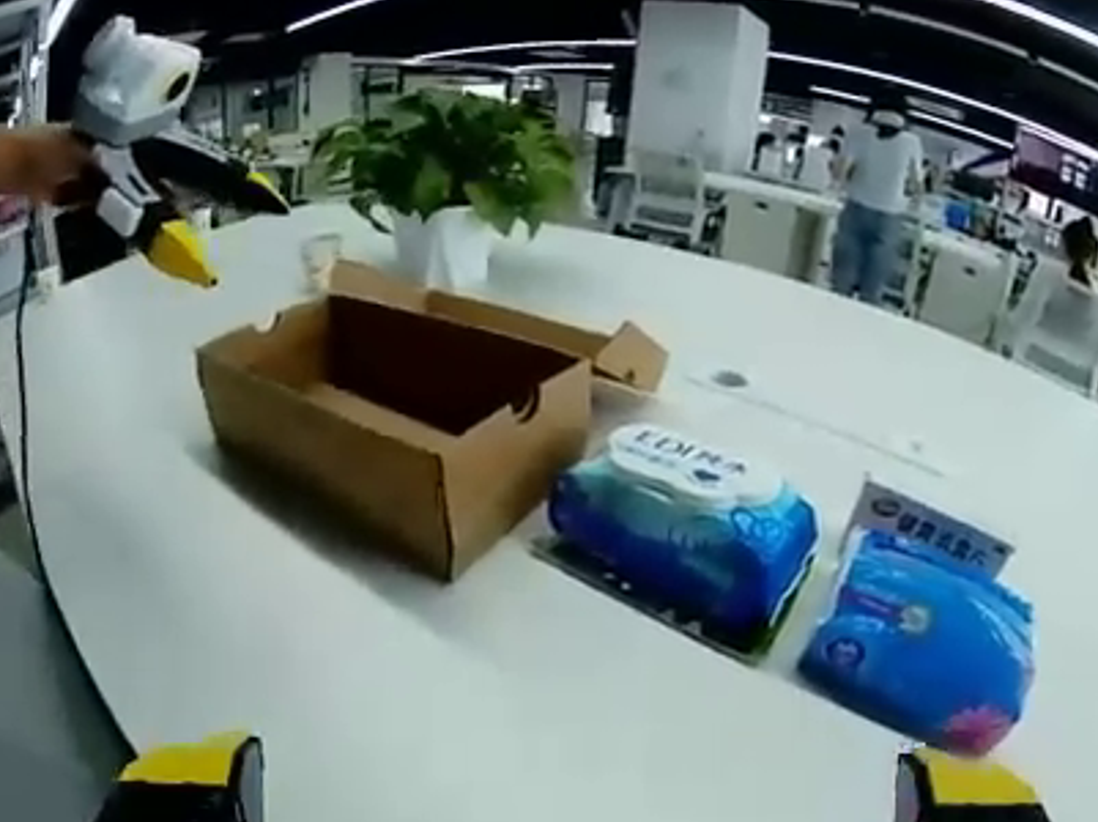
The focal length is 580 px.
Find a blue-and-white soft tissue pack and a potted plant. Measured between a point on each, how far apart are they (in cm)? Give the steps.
Blue-and-white soft tissue pack: pixel (696, 524), depth: about 30.5 cm
Potted plant: pixel (458, 163), depth: about 66.9 cm
Difference across the image: about 49.8 cm
Depth difference = 66.9 - 30.5 = 36.4 cm
Distance = sqrt(difference across the image^2 + depth difference^2) = sqrt(49.8^2 + 36.4^2) = 61.7 cm
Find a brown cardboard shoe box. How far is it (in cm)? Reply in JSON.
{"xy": [428, 409], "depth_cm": 48.5}
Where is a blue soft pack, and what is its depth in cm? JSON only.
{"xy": [921, 648], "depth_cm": 25.4}
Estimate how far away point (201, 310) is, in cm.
73.8
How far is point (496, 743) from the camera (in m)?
0.249
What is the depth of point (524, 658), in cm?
29.3
